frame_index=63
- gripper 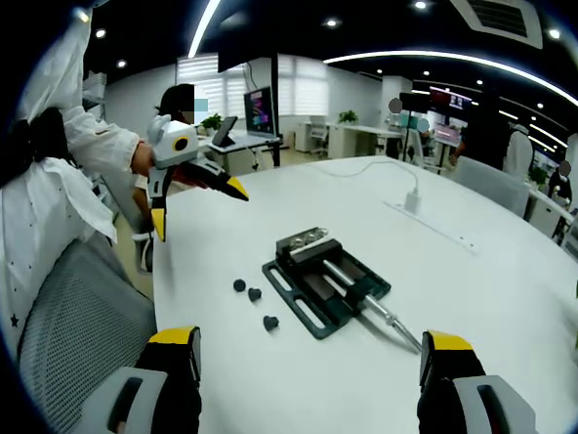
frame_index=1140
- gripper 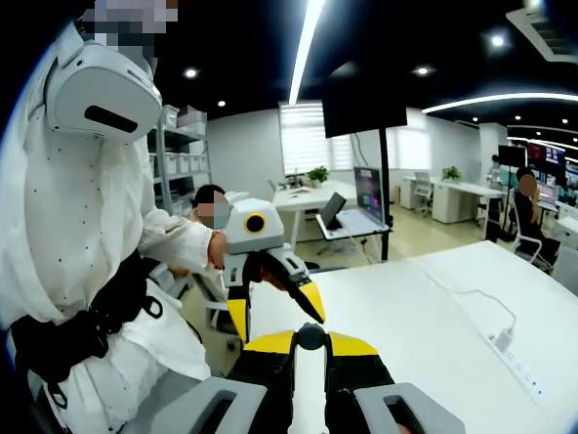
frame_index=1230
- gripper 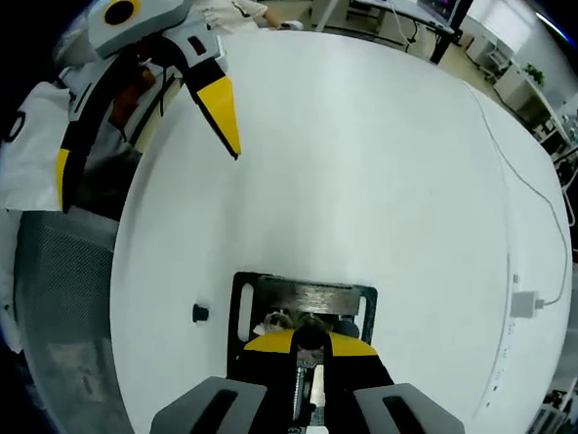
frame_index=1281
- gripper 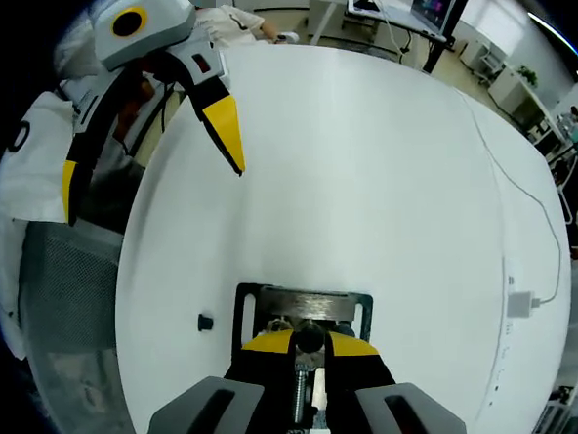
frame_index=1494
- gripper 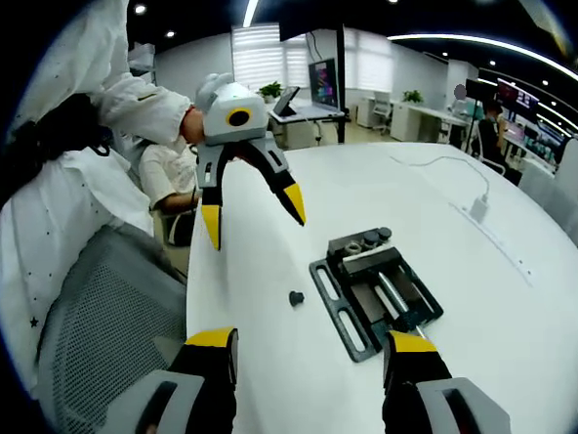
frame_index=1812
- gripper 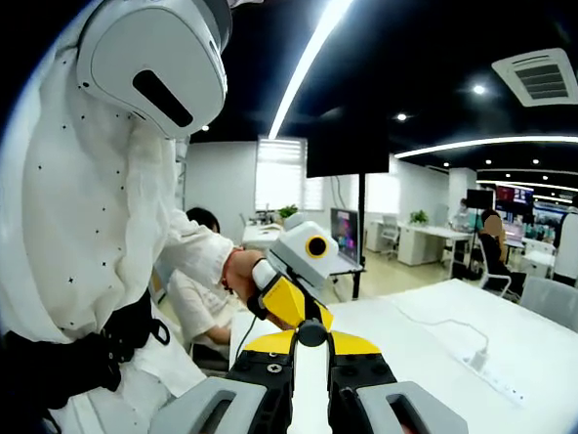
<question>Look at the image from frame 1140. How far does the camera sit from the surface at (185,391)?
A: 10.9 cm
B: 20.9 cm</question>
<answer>B</answer>
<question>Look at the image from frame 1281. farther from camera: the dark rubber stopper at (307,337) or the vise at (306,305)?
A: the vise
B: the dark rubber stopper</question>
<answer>A</answer>
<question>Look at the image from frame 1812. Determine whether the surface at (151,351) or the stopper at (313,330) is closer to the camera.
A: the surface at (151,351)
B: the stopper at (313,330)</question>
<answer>B</answer>
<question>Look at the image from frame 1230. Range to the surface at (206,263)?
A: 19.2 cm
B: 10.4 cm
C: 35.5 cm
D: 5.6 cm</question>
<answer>A</answer>
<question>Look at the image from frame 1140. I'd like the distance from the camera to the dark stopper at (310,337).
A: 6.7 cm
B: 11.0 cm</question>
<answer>B</answer>
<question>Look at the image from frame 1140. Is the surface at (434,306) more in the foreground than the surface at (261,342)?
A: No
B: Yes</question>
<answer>A</answer>
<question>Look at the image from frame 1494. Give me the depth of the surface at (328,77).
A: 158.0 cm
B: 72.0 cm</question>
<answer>B</answer>
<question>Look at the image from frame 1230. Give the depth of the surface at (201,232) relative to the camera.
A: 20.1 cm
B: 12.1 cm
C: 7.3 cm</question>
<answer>A</answer>
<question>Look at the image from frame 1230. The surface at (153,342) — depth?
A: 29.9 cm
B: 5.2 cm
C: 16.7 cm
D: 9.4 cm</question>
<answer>C</answer>
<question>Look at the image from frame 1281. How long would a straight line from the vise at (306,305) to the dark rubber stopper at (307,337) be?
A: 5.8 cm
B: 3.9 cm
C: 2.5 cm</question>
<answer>B</answer>
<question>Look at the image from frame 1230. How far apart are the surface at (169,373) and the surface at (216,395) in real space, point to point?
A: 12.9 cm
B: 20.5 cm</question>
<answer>B</answer>
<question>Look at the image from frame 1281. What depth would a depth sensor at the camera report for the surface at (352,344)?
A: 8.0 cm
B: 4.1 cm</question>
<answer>A</answer>
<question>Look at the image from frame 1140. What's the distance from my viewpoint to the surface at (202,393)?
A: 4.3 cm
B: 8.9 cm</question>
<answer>A</answer>
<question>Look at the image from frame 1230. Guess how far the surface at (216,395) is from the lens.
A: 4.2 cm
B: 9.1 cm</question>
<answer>A</answer>
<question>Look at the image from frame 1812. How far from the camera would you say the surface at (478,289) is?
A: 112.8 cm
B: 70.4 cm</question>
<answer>B</answer>
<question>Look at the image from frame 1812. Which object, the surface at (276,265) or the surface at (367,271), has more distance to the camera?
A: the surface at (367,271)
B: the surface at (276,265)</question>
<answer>A</answer>
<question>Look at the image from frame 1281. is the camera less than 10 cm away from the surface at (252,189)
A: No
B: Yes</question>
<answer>A</answer>
